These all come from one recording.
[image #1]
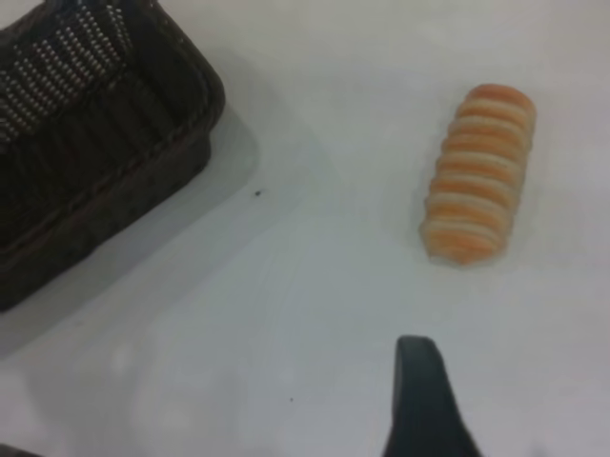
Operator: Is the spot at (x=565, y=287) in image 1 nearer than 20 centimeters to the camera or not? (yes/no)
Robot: No.
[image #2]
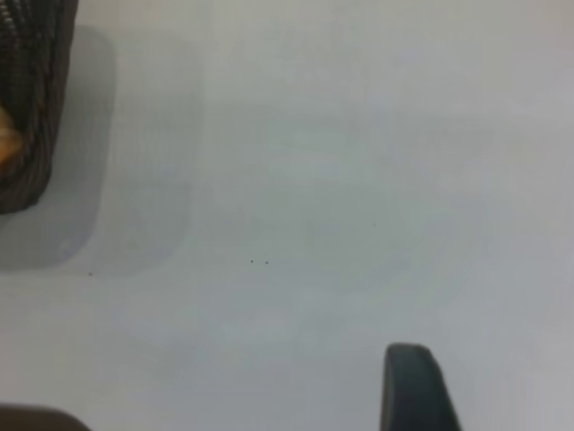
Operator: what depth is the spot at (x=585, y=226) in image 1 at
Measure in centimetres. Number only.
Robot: 43.2
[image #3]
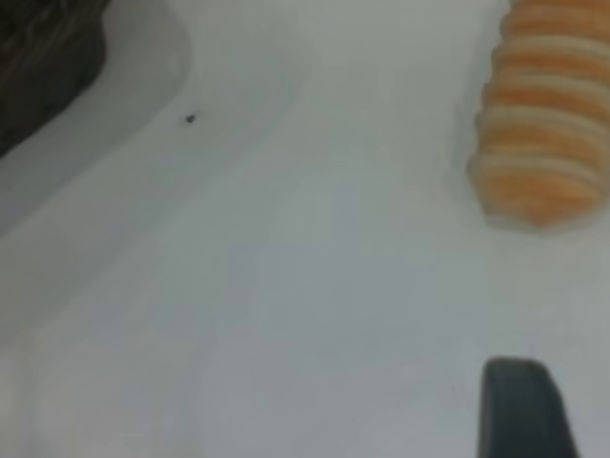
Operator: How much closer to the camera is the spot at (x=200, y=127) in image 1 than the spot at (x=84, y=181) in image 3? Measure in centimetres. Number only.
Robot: 6.5
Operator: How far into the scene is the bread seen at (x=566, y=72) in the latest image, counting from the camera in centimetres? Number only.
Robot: 41.6
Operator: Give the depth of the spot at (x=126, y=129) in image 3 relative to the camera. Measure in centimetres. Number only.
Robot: 49.5
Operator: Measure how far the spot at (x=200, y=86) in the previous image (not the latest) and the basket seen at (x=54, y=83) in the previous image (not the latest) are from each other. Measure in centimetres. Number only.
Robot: 14.2
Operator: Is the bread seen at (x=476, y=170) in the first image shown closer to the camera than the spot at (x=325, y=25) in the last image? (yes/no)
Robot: Yes.
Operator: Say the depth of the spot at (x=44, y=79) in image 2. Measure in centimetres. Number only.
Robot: 38.0
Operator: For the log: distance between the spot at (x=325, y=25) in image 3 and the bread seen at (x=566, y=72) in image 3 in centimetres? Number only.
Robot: 13.3
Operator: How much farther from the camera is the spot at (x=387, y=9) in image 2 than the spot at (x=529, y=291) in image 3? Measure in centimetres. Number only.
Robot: 11.6
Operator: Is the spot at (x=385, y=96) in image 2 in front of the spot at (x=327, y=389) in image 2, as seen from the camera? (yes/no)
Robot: No.
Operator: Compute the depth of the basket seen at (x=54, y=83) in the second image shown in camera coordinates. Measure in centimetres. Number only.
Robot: 38.5
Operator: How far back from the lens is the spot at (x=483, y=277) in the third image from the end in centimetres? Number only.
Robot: 43.1
